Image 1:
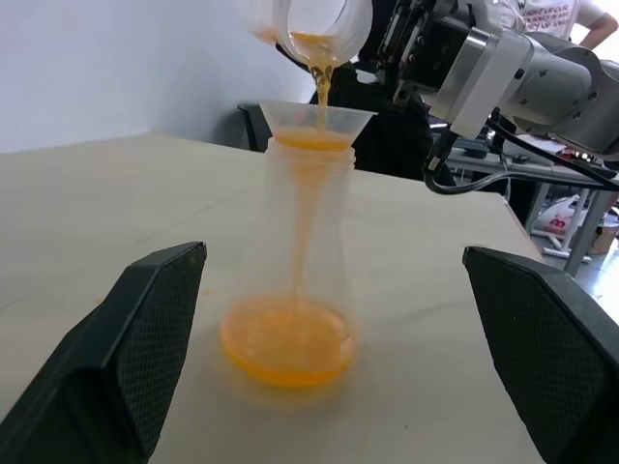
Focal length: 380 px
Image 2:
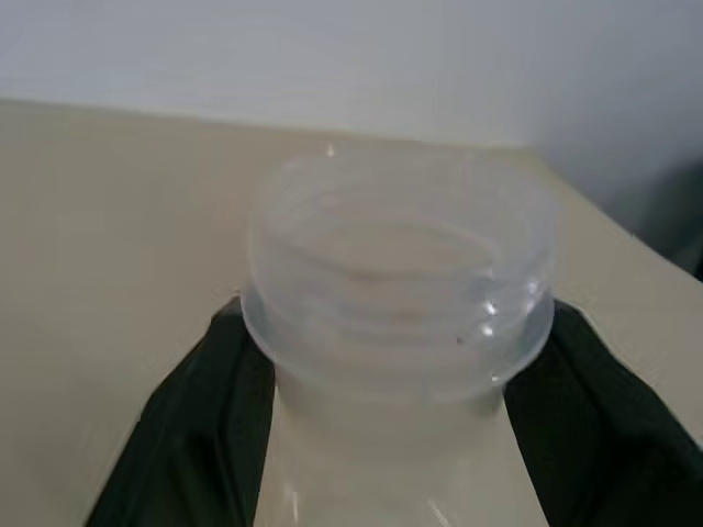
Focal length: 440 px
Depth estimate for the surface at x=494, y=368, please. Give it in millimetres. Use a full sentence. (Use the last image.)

As far as I can tell, the surface at x=494, y=368 is 73mm from the camera.

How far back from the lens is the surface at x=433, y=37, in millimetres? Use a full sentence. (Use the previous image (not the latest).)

The scene depth at the surface at x=433, y=37 is 188mm.

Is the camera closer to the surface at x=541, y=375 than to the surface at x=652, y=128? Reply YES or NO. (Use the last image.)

YES

